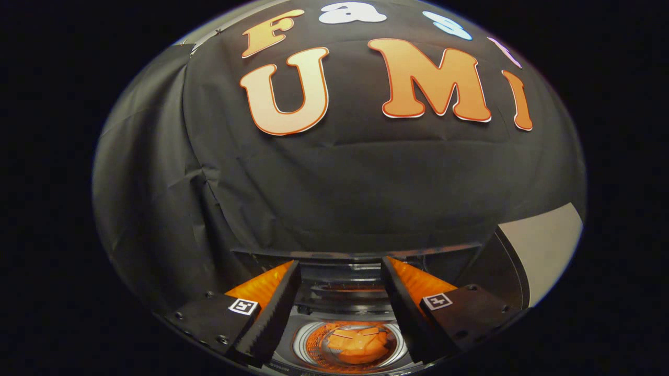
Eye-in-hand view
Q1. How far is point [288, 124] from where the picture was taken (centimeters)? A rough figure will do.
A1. ~49 centimeters.

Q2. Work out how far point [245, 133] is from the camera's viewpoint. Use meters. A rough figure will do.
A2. ~0.53 meters.

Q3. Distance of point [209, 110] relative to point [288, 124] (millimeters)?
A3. ~414 millimeters.

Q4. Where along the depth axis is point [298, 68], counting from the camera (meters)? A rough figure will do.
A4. ~0.37 meters.

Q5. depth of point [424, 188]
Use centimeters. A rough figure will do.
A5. ~52 centimeters.

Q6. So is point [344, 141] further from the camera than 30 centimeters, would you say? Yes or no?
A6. Yes.

